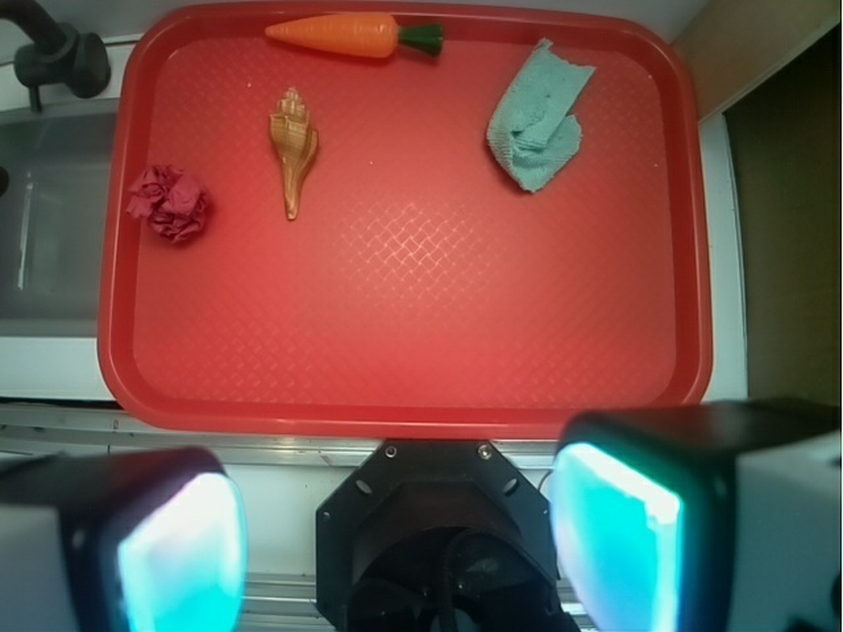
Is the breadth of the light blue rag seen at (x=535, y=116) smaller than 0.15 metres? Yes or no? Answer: Yes
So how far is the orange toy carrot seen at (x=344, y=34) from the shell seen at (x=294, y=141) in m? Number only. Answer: 0.087
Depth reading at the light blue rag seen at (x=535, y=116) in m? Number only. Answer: 0.283
